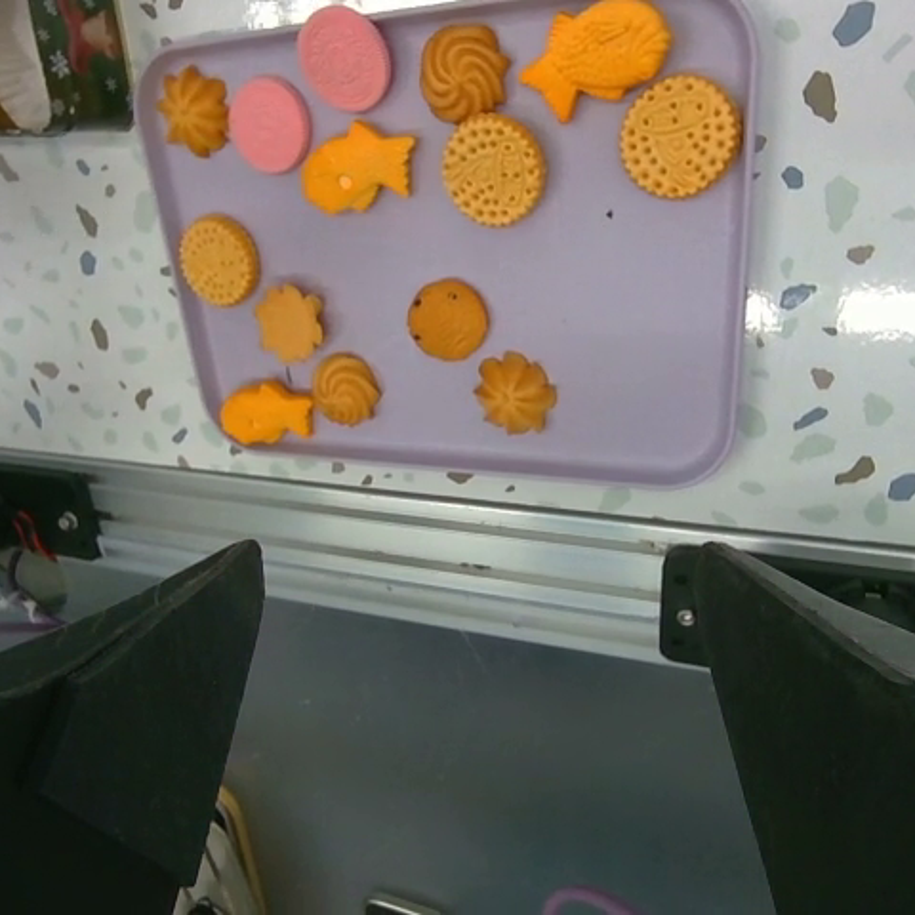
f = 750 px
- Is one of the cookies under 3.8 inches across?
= Yes.
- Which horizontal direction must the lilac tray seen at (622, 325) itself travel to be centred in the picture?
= left
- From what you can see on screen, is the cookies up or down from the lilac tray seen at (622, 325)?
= up
